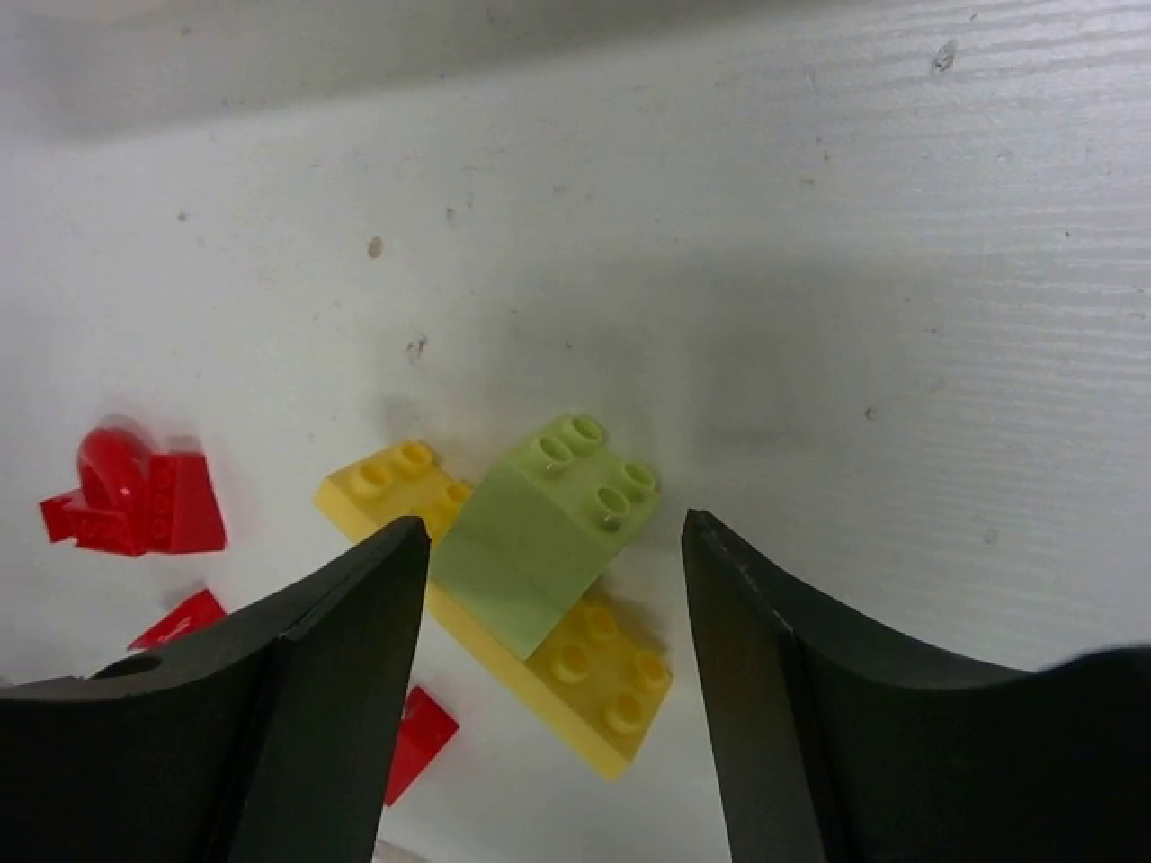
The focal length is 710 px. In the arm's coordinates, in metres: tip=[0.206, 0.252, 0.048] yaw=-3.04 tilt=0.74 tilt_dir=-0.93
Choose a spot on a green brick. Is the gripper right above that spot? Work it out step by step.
Green brick: at (562, 504)
Going straight down, the gripper lands at: (554, 528)
Error right in the image ≈ 0.004 m
Error up in the image ≈ 0.008 m
Image right, in the arm's axes = (cos(yaw), sin(yaw)) = (cos(-3.04), sin(-3.04)) = (-0.995, -0.101)
Image up, in the arm's axes = (-sin(yaw), cos(yaw)) = (0.101, -0.995)
Move = error right * image right + error up * image up = 0.004 * (-0.995, -0.101) + 0.008 * (0.101, -0.995) = (-0.003, -0.008) m
Target = tip + move = (0.206, 0.252) + (-0.003, -0.008) = (0.203, 0.244) m
Length of the move = sqrt((-0.003)^2 + (-0.008)^2) = 0.009 m
Lined up (within 0.02 m)? 0.009 < 0.02, so yes
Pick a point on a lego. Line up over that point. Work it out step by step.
Lego: at (392, 484)
Going straight down, the gripper lands at: (554, 528)
Error right in the image ≈ -0.046 m
Error up in the image ≈ 0.003 m
Image right, in the arm's axes = (cos(yaw), sin(yaw)) = (cos(-3.04), sin(-3.04)) = (-0.995, -0.101)
Image up, in the arm's axes = (-sin(yaw), cos(yaw)) = (0.101, -0.995)
Move = error right * image right + error up * image up = -0.046 * (-0.995, -0.101) + 0.003 * (0.101, -0.995) = (0.046, 0.002) m
Target = tip + move = (0.206, 0.252) + (0.046, 0.002) = (0.252, 0.254) m
Length of the move = sqrt(0.046^2 + 0.002^2) = 0.046 m
Lined up before the move (within 0.02 m)? 0.046 >= 0.02, so no
